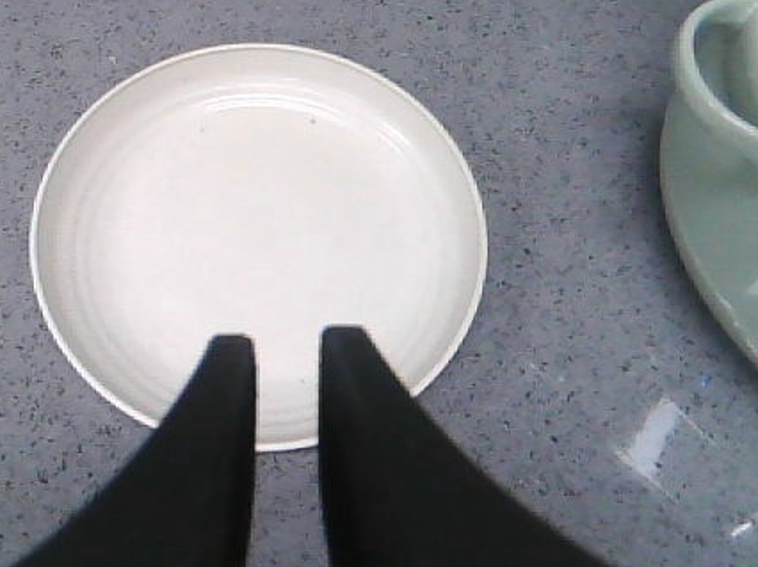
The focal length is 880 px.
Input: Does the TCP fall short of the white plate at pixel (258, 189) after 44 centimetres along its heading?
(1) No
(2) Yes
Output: (1) No
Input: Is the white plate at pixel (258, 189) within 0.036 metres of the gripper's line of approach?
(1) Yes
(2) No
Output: (2) No
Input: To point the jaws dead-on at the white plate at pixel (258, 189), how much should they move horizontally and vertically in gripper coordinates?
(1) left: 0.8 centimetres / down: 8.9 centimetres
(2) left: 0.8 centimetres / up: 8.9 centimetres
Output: (1) left: 0.8 centimetres / down: 8.9 centimetres
